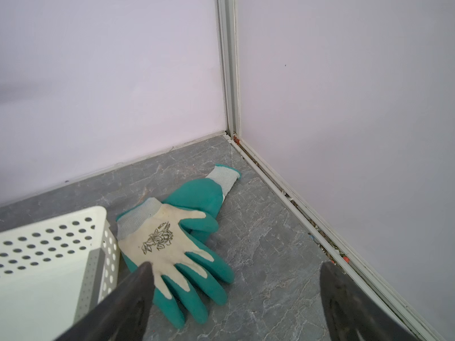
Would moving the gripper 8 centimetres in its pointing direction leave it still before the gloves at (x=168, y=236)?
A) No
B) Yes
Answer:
B
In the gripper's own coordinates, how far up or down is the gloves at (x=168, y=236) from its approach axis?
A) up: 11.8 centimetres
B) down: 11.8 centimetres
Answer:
B
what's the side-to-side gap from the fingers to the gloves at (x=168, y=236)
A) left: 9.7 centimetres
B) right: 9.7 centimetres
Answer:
A
